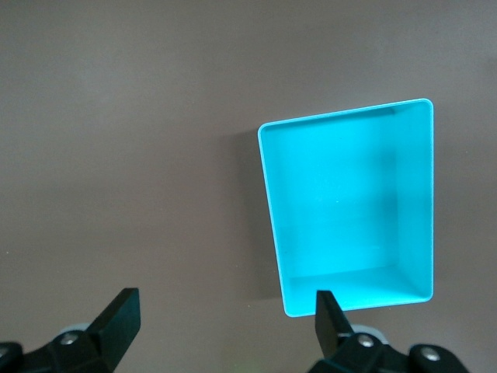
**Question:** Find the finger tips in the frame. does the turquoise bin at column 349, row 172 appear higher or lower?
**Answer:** The turquoise bin at column 349, row 172 is higher in the frame.

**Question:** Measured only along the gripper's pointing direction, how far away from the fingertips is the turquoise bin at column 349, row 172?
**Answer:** About 0.374 m, forward only.

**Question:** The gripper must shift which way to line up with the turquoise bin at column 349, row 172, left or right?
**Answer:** My answer: right.

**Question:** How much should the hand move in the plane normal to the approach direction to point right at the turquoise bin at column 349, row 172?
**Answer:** It's 0.190 m right and 0.043 m up in the gripper's frame.

